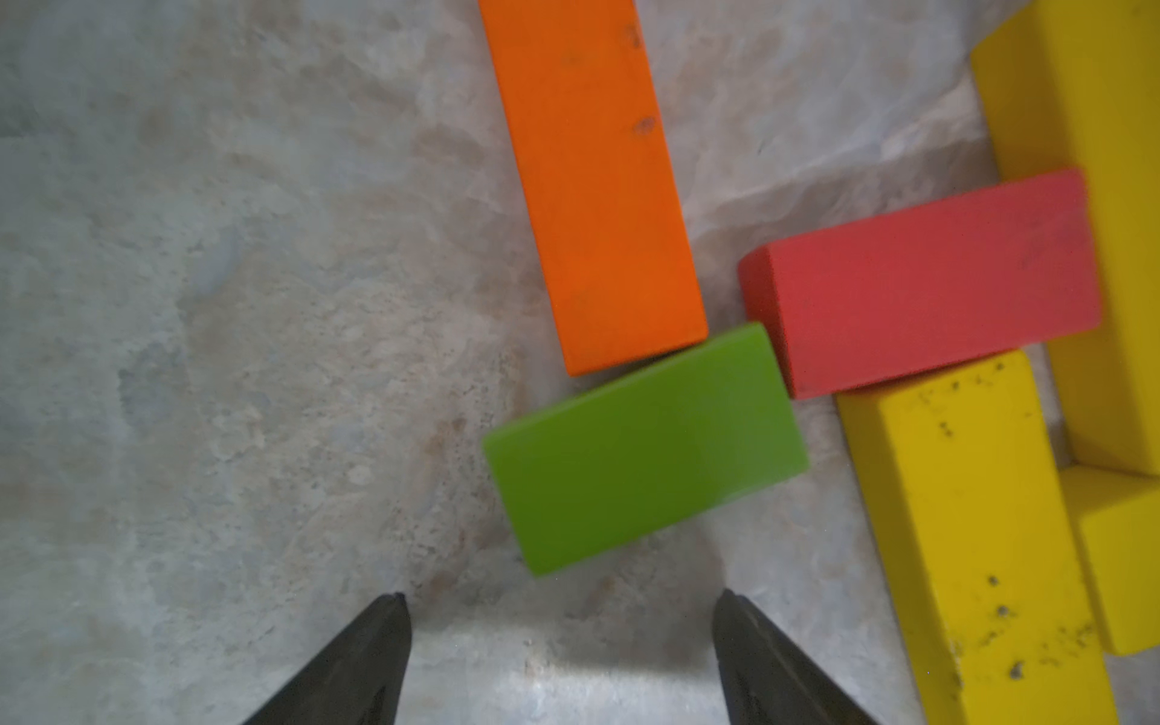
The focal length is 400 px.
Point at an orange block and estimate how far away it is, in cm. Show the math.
Position in the image: (570, 58)
Edge pixels: (523, 188), (667, 154)
Size in pixels = √((667 − 523)² + (188 − 154)²) = 148 px
True size ≈ 2.8 cm
Depth = focal length × true size / size in pixels = 400 × 2.8 / 148 = 7.6 cm
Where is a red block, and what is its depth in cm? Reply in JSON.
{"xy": [960, 278], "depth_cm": 7.6}
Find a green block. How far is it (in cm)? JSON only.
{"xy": [686, 434], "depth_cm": 7.7}
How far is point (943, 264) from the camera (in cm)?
7.6
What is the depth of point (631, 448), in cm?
7.8
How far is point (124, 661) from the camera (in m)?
0.097
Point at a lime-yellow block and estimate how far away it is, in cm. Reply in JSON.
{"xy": [944, 434], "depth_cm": 7.9}
